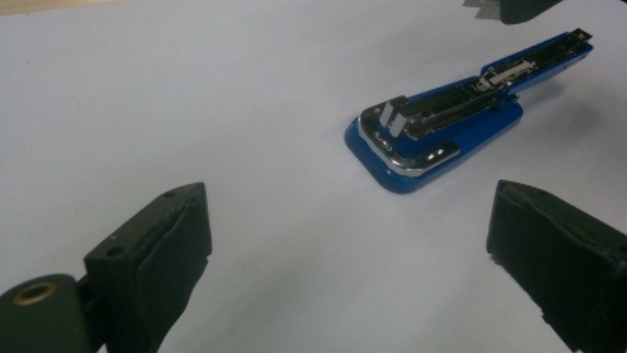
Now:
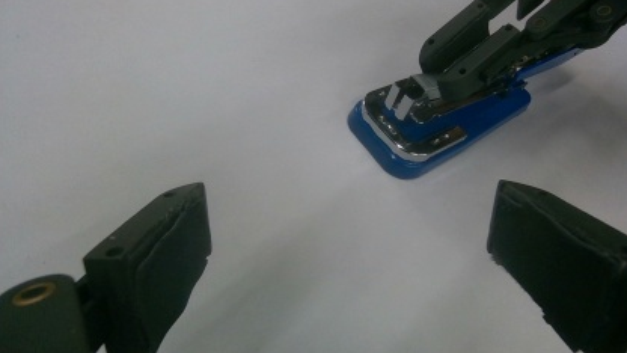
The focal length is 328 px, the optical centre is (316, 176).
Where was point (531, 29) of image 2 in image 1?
moved
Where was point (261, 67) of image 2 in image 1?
[260, 86]
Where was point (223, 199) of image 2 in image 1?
[224, 217]
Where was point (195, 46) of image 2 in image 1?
[196, 67]
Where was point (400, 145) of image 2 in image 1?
[395, 161]
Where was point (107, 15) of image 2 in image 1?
[112, 40]
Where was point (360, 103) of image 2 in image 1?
[357, 120]
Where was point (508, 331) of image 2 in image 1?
[505, 342]
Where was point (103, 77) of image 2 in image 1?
[108, 100]
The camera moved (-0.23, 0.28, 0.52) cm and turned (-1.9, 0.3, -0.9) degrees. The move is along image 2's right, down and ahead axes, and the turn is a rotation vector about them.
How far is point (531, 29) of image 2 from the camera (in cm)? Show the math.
Same point in image 1: it moved, so can't triangulate
Depth by eye ~ 14.5 cm
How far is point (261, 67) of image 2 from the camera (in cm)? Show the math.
Same point in image 1: (260, 86)
Lens distortion: small
With the camera's turn undone = (260, 86) rotated by (1.9, -0.3, 0.9) degrees = (259, 73)
Parallax in y = 73 - 67 = 6 px, too small to triangulate
Depth by eye ~ 21.9 cm
